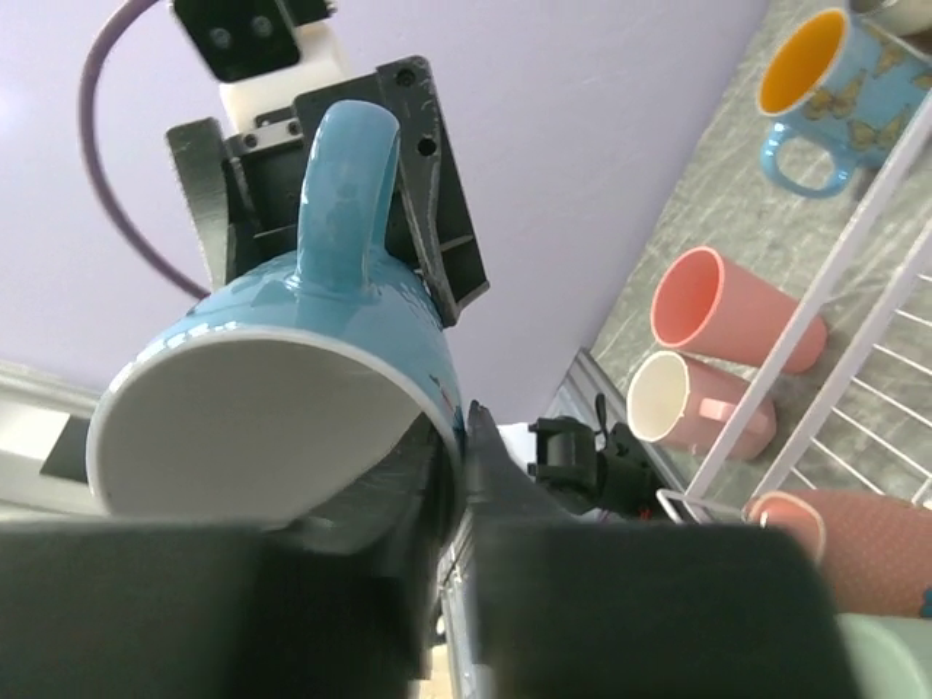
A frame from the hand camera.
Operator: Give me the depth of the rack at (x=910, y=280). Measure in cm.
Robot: about 38.2 cm
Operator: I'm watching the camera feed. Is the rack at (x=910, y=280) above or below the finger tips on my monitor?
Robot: above
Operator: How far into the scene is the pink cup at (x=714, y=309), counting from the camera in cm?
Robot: about 43.6 cm
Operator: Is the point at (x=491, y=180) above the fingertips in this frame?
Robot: yes
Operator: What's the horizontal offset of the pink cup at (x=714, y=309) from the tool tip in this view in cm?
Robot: right 18.5 cm
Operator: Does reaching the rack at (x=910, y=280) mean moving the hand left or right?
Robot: right
